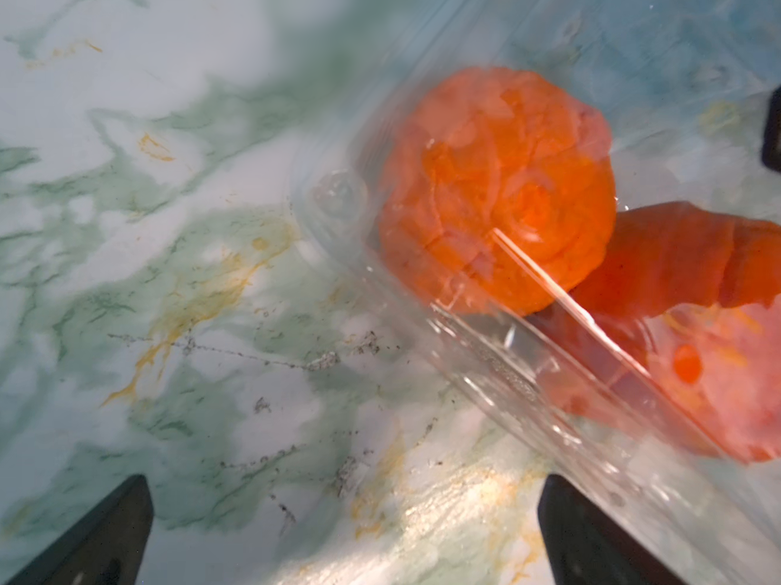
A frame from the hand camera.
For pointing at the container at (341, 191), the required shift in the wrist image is up.
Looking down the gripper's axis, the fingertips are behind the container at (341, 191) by 0.08 meters.
